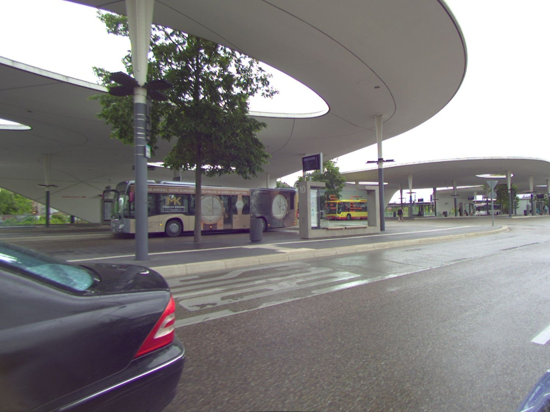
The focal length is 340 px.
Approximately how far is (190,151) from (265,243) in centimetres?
476

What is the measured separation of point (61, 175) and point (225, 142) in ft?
121

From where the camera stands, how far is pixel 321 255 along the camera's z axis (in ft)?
33.5

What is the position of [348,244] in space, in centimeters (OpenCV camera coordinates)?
(251, 126, 1151)

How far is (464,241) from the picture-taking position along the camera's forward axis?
14.6 m

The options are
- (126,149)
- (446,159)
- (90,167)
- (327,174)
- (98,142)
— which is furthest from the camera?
(327,174)

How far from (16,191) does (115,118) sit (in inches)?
1369

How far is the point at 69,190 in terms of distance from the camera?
4184 centimetres

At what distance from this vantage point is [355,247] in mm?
11248

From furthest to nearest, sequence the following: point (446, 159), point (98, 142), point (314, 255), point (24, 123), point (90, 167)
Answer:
point (446, 159), point (90, 167), point (98, 142), point (24, 123), point (314, 255)

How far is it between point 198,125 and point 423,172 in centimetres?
4642

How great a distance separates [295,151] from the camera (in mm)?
32876

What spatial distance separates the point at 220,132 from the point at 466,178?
62.7m

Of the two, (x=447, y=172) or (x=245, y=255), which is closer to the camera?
(x=245, y=255)

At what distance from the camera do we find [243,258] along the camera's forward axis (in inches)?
337

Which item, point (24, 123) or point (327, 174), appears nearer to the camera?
point (24, 123)

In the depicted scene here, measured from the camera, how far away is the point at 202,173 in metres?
16.3

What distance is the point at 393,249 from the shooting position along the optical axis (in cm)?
1179

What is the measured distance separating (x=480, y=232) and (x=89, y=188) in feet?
139

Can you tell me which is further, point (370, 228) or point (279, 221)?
point (279, 221)

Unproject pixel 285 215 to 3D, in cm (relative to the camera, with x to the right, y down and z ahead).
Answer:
(79, 61, 2396)

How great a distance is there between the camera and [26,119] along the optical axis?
68.9ft

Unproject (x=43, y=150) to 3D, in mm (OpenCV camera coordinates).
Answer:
(-20041, -4648, 30057)
